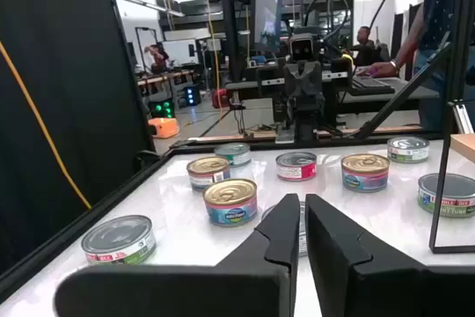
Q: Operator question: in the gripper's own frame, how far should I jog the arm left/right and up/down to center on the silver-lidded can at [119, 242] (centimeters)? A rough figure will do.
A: 21 centimeters to the left, 16 centimeters down
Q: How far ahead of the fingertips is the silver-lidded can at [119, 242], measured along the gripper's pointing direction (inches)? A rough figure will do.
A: approx. 8 inches
